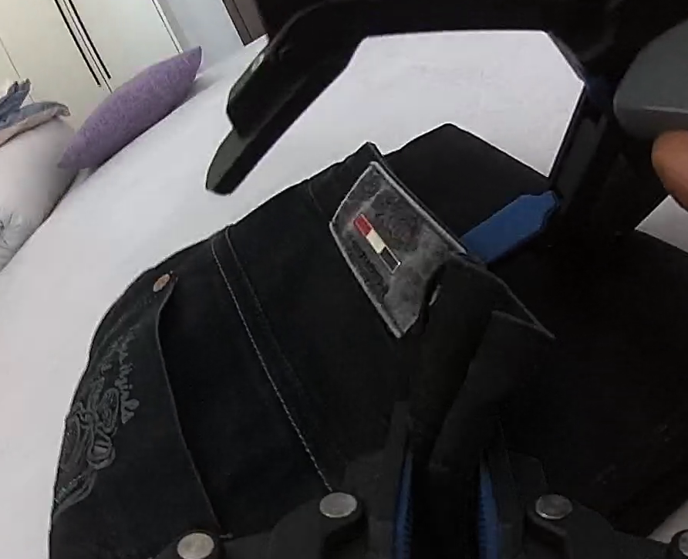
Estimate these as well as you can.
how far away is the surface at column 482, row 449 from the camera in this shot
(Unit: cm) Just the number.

9.8

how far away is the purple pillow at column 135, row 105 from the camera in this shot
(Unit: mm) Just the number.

986

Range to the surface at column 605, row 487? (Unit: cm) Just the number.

11.1

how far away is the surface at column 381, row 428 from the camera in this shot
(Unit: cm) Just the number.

16.6

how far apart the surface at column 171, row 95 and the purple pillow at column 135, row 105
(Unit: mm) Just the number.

91

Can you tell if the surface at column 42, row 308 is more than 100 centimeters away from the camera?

Nope.

